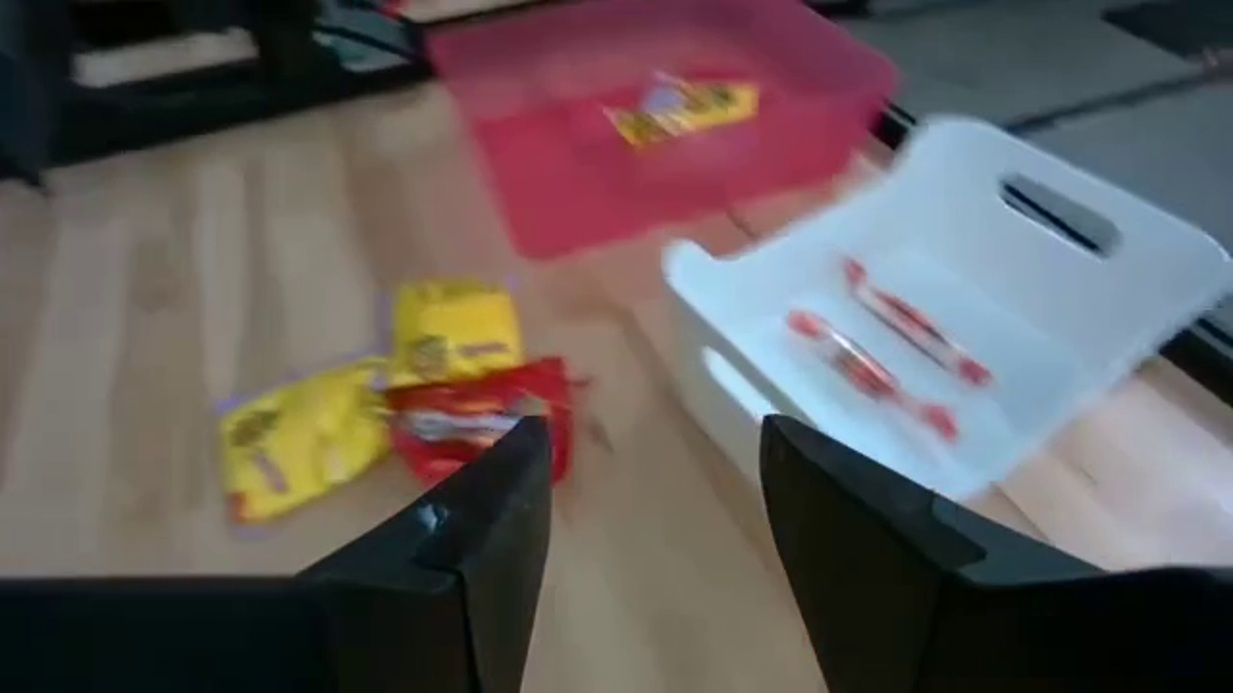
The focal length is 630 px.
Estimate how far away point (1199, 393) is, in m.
0.295
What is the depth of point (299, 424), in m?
0.285
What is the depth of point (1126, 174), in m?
1.746
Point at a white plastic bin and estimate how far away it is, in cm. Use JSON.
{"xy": [1060, 310], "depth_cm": 29.8}
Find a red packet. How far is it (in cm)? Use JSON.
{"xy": [451, 416], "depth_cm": 27.4}
